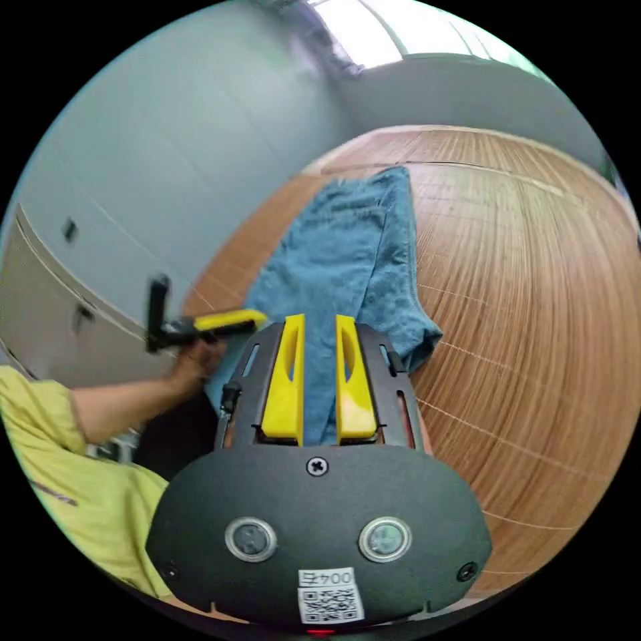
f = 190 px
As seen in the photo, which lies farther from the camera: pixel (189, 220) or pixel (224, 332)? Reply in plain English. Comparing pixel (189, 220) with pixel (224, 332), the object at greater depth is pixel (189, 220).
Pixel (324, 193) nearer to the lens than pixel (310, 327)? No.
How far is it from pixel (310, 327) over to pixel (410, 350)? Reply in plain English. distance from pixel (310, 327) to pixel (410, 350) is roughly 15.5 centimetres
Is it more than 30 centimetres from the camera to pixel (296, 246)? Yes.
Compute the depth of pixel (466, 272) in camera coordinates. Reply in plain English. In this image, the depth of pixel (466, 272) is roughly 21.5 centimetres.
